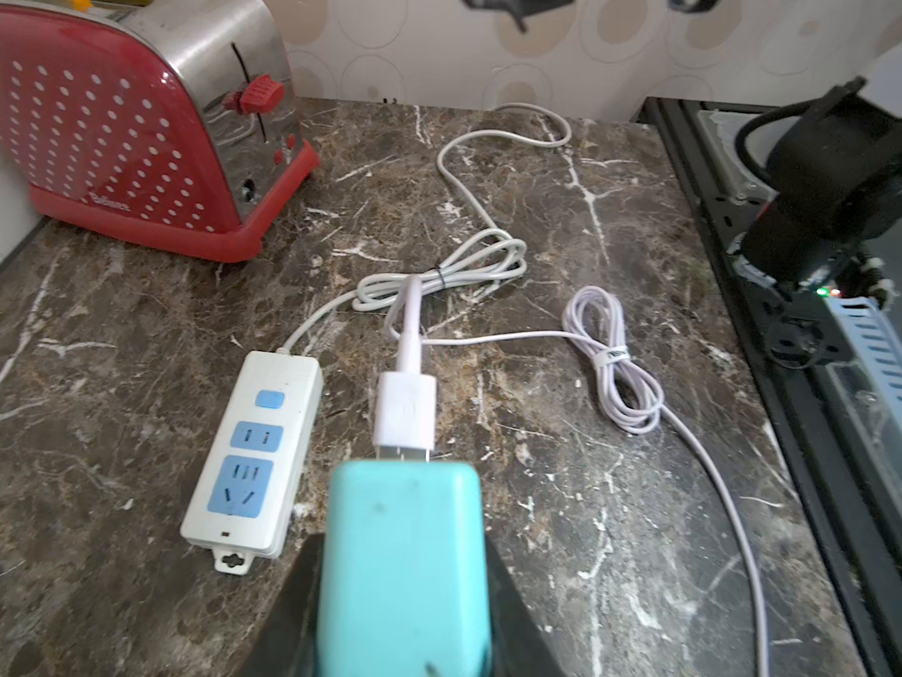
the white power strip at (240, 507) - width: 0.06 meters
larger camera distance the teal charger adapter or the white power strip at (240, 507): the white power strip
